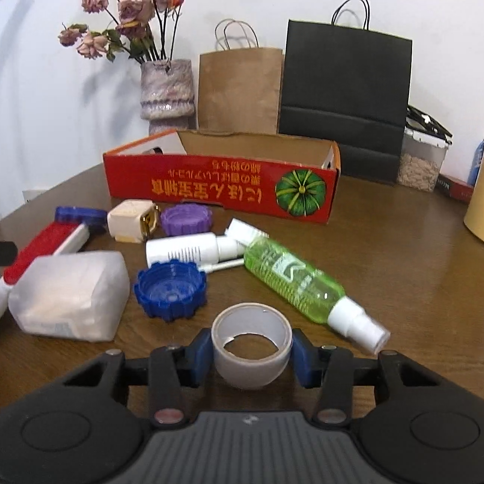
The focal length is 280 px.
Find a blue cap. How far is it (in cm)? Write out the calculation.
Location: (169, 290)
Edge pixels: (136, 297), (206, 284)
Size in pixels = √((206 − 136)² + (297 − 284)²) = 71 px
True size ≈ 5.1 cm
Depth = focal length × true size ÷ size in pixels = 280 × 5.1 ÷ 71 = 20.1 cm
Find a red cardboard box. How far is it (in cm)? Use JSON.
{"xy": [280, 175], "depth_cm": 30.1}
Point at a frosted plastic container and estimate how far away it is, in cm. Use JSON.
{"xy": [75, 297], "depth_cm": 14.9}
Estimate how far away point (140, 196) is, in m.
0.367
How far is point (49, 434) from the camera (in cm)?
3.9
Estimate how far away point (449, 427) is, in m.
0.042
